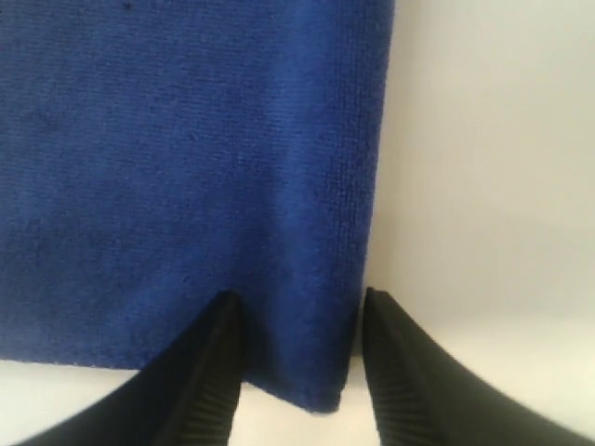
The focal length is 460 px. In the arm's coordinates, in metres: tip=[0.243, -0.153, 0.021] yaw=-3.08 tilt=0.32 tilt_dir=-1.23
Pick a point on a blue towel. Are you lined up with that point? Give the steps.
Blue towel: pixel (189, 141)
Spot straight below the gripper: (302, 324)
Offset right in the image ≈ -0.028 m
Offset up in the image ≈ 0.047 m
Image right, in the arm's axes = (cos(yaw), sin(yaw)) = (cos(-3.08), sin(-3.08)) = (-0.998, -0.062)
Image up, in the arm's axes = (-sin(yaw), cos(yaw)) = (0.062, -0.998)
Move = offset right × image right + offset up × image up = -0.028 × (-0.998, -0.062) + 0.047 × (0.062, -0.998) = (0.031, -0.045) m
Goal = tip + move = (0.243, -0.153) + (0.031, -0.045) = (0.274, -0.198) m
Distance to move = √(0.031² + (-0.045)²) = 0.055 m
Lined up (within 0.02 m)? 0.055 ≥ 0.02, so no
